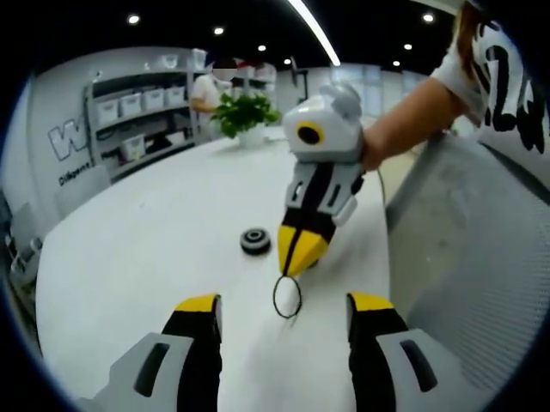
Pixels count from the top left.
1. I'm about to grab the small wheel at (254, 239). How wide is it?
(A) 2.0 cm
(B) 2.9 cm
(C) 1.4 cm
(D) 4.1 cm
(D) 4.1 cm
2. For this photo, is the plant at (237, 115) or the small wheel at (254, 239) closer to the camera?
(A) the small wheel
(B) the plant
(A) the small wheel
